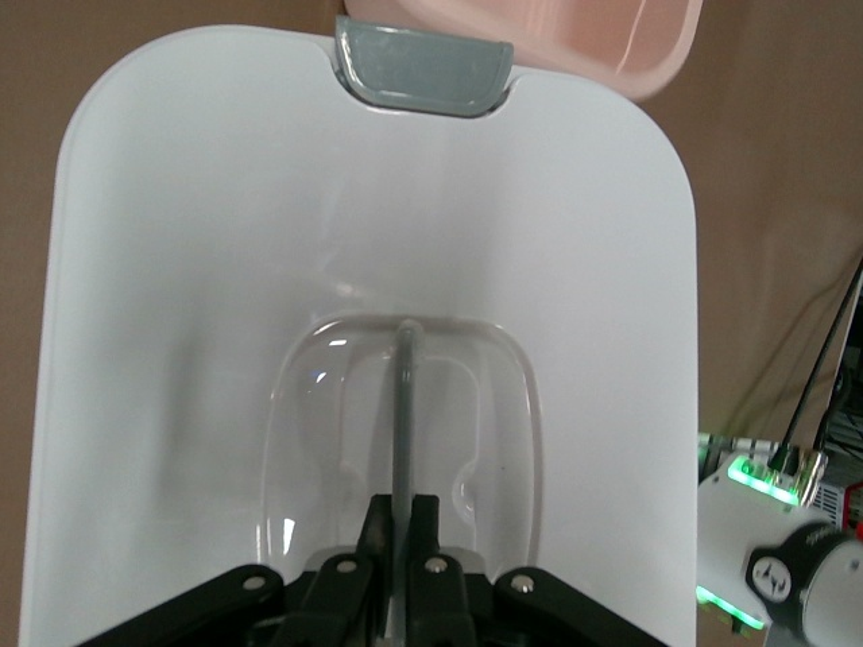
### How wide is the grey clip at pixel <397, 68> from the gripper's point of view? Report lengths in centimetres.
2.5 cm

### What is the longest dimension of the grey clip at pixel <397, 68>? Report lengths in centimetres.
5.9 cm

